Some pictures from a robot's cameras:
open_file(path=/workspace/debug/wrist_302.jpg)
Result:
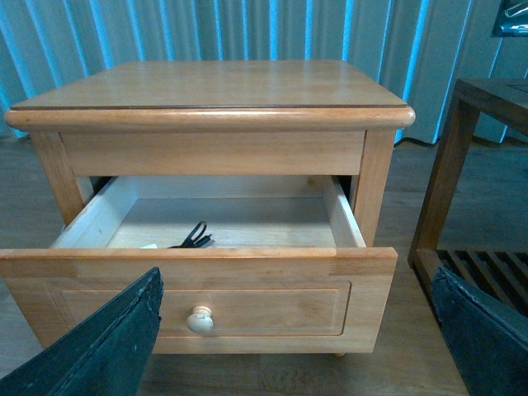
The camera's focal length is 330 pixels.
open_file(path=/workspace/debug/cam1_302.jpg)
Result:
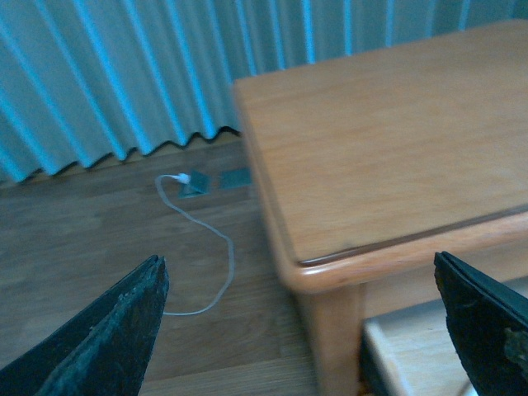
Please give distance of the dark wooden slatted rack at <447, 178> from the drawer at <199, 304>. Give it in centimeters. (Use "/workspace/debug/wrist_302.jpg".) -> Approx. 62.3 centimeters.
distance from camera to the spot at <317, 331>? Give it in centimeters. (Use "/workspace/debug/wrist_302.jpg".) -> Approx. 34.9 centimeters.
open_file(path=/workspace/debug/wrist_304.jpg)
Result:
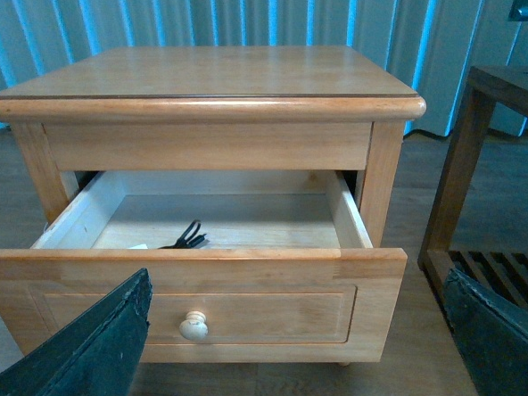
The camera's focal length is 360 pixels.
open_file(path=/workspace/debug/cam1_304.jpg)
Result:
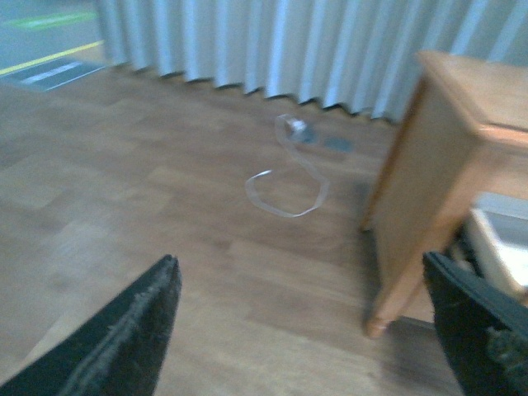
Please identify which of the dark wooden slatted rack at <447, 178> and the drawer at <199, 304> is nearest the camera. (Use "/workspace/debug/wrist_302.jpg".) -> The drawer.
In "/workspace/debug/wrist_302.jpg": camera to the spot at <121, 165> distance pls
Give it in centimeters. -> Approx. 41.4 centimeters.
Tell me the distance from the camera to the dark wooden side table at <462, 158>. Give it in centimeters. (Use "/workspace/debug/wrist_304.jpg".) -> Approx. 69.5 centimeters.
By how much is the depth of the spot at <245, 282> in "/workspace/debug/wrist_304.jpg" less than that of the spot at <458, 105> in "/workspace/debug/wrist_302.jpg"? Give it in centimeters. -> 32.0 centimeters.
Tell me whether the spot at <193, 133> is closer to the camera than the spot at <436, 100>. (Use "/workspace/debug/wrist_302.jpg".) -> Yes.
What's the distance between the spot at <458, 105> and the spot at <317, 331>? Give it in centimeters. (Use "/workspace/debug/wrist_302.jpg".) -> Approx. 53.6 centimeters.
